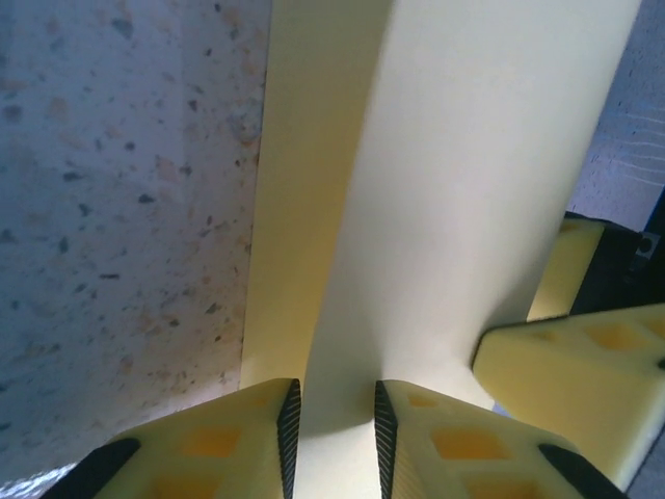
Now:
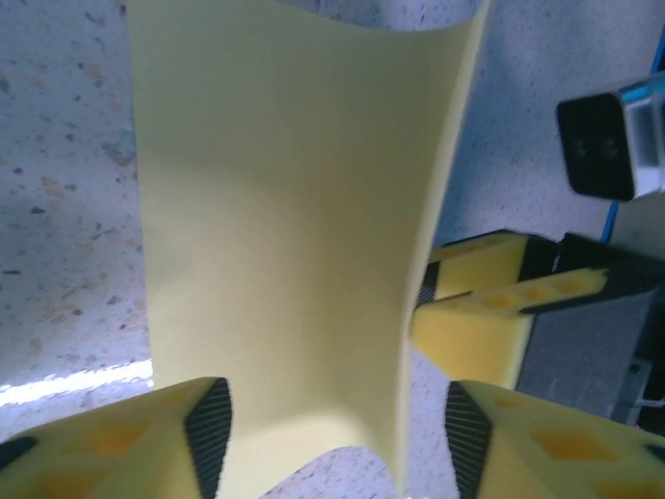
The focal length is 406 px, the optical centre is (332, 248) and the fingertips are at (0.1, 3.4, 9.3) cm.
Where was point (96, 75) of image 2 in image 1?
[232, 22]
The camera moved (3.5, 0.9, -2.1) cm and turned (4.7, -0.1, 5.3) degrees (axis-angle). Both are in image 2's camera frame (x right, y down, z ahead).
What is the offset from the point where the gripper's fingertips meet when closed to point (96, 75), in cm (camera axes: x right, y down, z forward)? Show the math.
Match in image 1: (232, 22)
Lens distortion: small
Corrected for the turn = (232, 22) rotated by (-4.7, 0.1, -5.3) degrees = (219, 73)
Shift in x = 219 − 96 = 123 px
Pixels from centre = 219 − 332 = -113 px
Depth = (focal length × move right − pixels from centre × move ahead) / shift = (406 × 3.5 − (-113) × (-2.1)) / 123 = (1421 − 237.3) / 123 = 1183.7 / 123 = 9.6 cm
Right of the camera ≈ -5.7 cm
Down from the camera ≈ -4.2 cm
Offset = (right, down, depth) − fingertips = (-5.7, -4.2, 9.6) − (0.1, 3.4, 9.3) = (-5.8, -7.6, 0.3) cm
Would closing now pinch that exact spot? no
